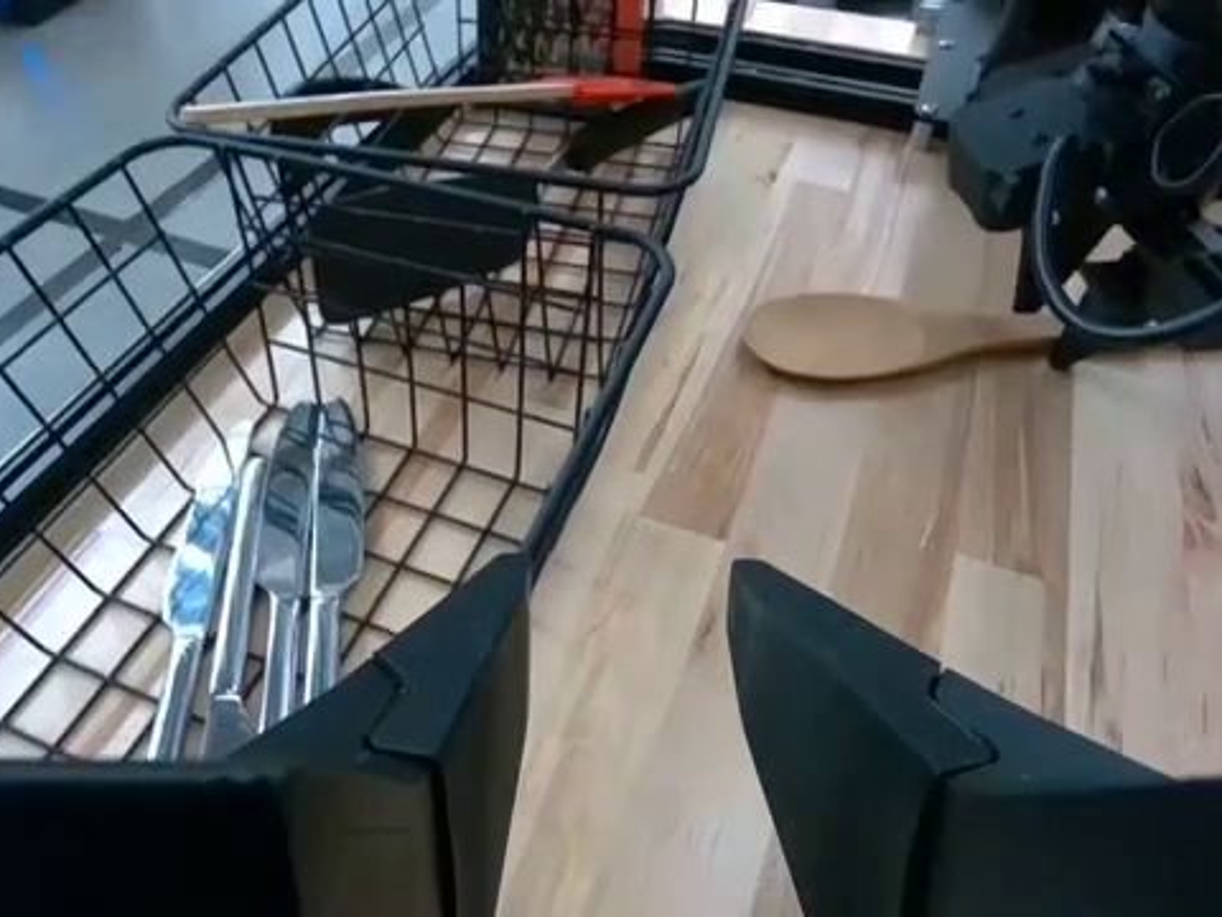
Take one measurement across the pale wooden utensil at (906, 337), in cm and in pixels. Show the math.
Actual span ~ 15.7 cm
Opposite edges: (744, 337), (1055, 337)
Span in the image = 1055 - 744 = 311 px
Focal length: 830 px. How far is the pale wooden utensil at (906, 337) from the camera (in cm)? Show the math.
Depth = focal length * actual span / span in the image = 830 * 15.7 / 311 = 41.9 cm
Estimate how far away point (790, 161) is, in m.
0.540
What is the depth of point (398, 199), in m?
0.382
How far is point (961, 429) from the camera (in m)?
0.383
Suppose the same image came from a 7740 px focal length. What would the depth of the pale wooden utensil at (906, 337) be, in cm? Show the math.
Depth = focal length * actual span / span in the image = 7740 * 15.7 / 311 = 390.7 cm
